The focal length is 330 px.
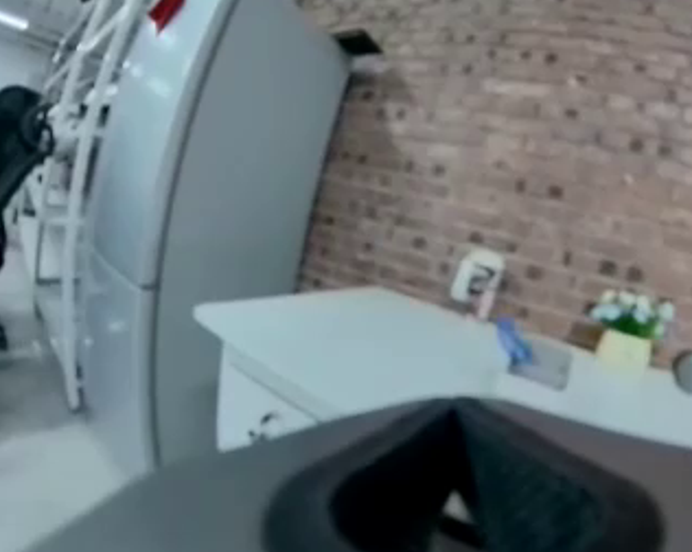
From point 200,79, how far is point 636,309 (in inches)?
44.03

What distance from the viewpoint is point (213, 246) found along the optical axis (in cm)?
88.2

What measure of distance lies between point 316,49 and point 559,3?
2.557ft

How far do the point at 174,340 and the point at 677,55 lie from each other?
1.569 meters

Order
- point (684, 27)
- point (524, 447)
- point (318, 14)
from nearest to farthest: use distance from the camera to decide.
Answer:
1. point (524, 447)
2. point (684, 27)
3. point (318, 14)

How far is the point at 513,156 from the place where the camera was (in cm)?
79.0

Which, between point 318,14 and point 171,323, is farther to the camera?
point 318,14

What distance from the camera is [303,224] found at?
3.708 feet

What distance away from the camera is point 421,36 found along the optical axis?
942mm

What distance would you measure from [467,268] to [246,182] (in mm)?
634

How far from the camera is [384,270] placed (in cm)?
104.7

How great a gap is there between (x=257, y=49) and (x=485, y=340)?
2.993ft

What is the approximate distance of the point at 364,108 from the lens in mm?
1078

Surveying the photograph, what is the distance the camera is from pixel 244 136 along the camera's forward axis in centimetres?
84.2

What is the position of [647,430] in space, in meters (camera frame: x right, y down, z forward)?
(0.409, 0.244, 0.329)

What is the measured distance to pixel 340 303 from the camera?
0.794m

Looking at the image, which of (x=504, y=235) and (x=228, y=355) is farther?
(x=504, y=235)

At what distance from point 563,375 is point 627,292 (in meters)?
0.499

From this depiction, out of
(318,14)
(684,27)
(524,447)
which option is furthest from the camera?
(318,14)

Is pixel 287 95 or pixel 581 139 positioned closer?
pixel 581 139

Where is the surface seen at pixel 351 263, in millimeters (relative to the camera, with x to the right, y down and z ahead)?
(17, -39, 1118)

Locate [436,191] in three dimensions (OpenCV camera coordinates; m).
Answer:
(0.263, -0.251, 0.932)

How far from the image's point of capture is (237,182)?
87.7 cm
